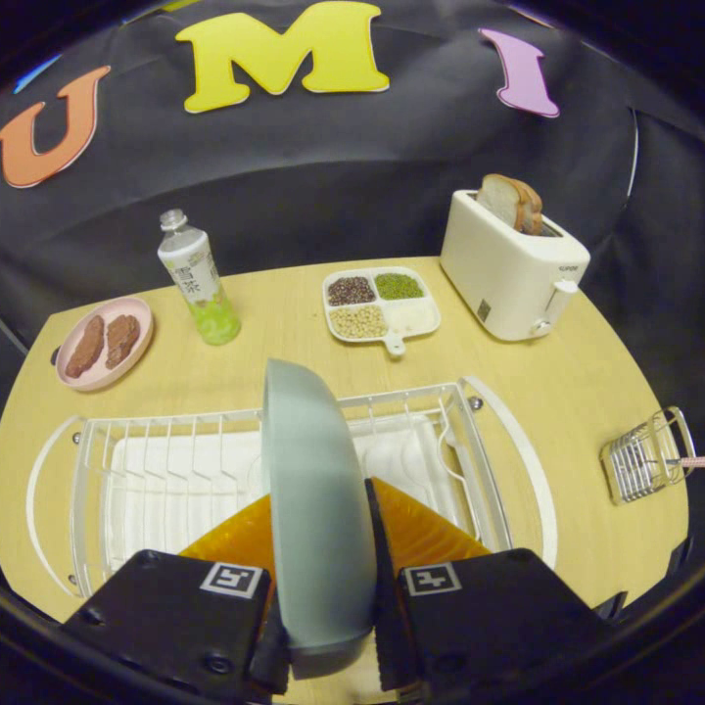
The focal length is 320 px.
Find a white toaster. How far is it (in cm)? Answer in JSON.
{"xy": [511, 266], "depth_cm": 32.8}
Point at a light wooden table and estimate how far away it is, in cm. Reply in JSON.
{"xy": [565, 392], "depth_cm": 37.4}
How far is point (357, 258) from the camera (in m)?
0.626
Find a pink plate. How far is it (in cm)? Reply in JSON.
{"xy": [105, 343], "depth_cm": 42.6}
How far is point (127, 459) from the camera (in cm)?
29.9
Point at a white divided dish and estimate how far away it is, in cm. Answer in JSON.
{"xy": [381, 305], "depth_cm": 47.0}
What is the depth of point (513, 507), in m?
0.268
